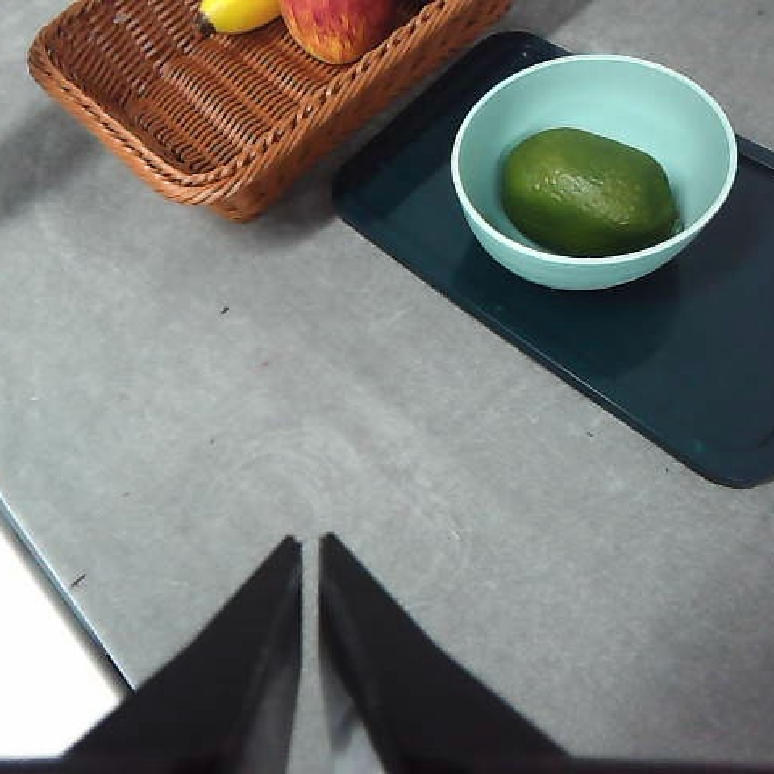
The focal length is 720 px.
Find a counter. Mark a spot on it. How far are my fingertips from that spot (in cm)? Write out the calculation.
Where the fingertips would meet: at (312, 559), depth: about 12.3 cm
Counter: at (308, 437), depth: about 35.7 cm
Forward = object depth - fingertip depth = 35.7 - 12.3 = 23.4 cm
Right of the fingertips: about 0.0 cm
Down from the fingertips: about -0.3 cm
Straight-line distance = sqrt(forward^2 + right^2 + down^2) = sqrt(23.4^2 + 0.0^2 + (-0.3)^2) = 23.4 cm
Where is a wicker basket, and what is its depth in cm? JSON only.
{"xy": [213, 120], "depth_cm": 45.1}
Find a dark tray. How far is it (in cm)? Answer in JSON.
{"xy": [729, 403], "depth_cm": 32.0}
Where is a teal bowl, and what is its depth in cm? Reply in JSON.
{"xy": [597, 266], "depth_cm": 30.4}
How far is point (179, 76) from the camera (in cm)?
47.0
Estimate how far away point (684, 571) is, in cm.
29.9
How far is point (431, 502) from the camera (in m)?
0.332
